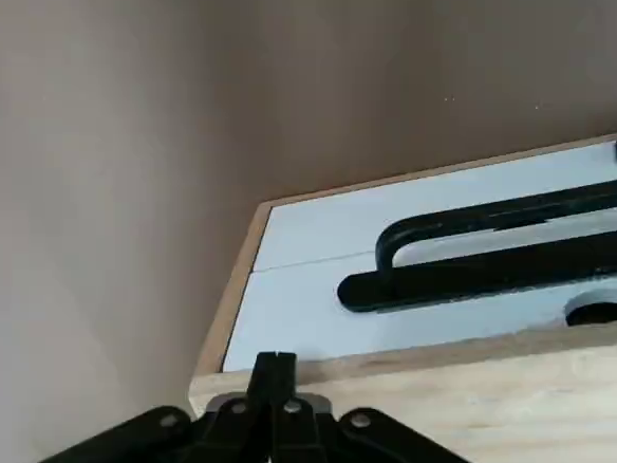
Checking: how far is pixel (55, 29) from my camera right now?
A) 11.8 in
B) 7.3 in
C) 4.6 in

A)

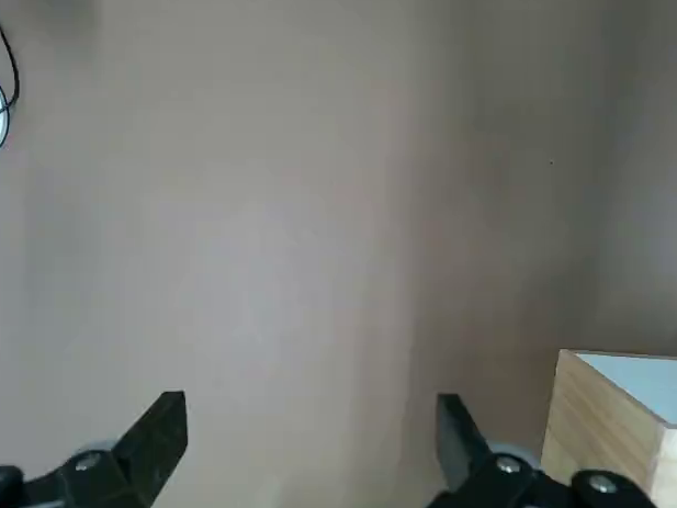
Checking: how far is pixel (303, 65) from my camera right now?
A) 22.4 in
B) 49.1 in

A)

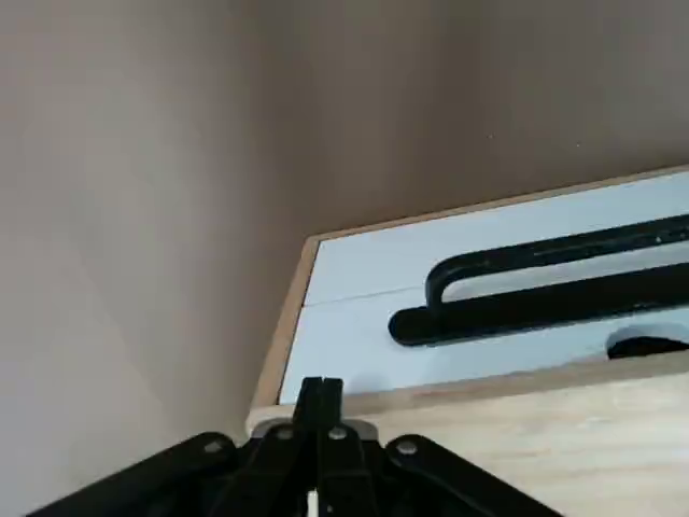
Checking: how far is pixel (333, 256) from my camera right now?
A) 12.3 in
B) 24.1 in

A)

